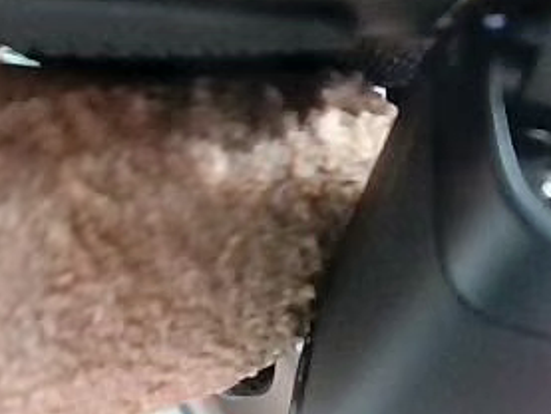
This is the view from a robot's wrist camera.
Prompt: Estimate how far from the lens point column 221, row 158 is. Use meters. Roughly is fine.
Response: 0.08 meters

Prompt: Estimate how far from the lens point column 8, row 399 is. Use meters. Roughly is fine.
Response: 0.09 meters

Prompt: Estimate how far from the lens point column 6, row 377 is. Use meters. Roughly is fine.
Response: 0.09 meters

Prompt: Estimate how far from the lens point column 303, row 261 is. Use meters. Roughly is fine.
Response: 0.09 meters

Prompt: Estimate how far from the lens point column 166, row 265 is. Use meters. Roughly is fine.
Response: 0.09 meters

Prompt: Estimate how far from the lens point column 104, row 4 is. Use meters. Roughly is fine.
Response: 0.06 meters

